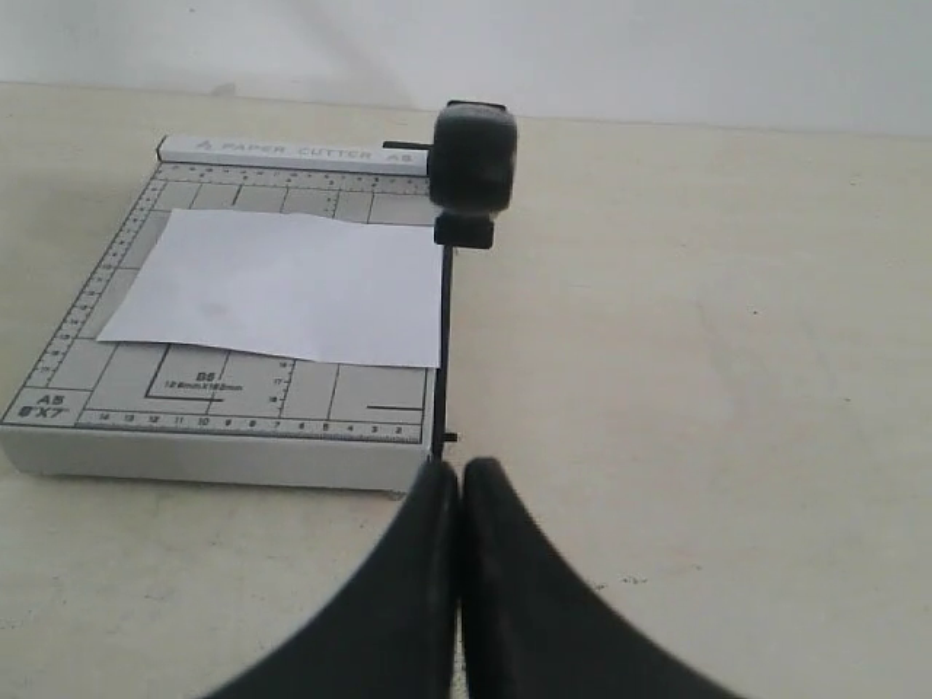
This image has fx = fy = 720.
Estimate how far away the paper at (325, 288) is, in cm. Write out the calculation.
Physical size ≈ 15.2 cm
Opposite edges: (139, 271), (439, 300)
Apparent size = √((439 - 139)² + (300 - 271)²) = 301 px
Distance = focal length · physical size / apparent size = 720 · 15.2 / 301 = 36.4 cm
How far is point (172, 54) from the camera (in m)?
0.564
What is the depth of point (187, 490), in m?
0.318
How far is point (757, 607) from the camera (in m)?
0.290
